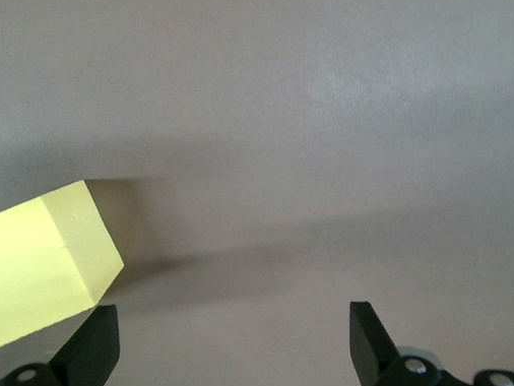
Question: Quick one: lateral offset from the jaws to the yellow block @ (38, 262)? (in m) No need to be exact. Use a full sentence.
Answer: Measured sideways from the fingers, the position of the yellow block @ (38, 262) is 0.10 meters to the left.

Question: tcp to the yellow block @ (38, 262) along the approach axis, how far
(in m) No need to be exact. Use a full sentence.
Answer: The axial distance from the jaws to the yellow block @ (38, 262) is 0.03 meters.

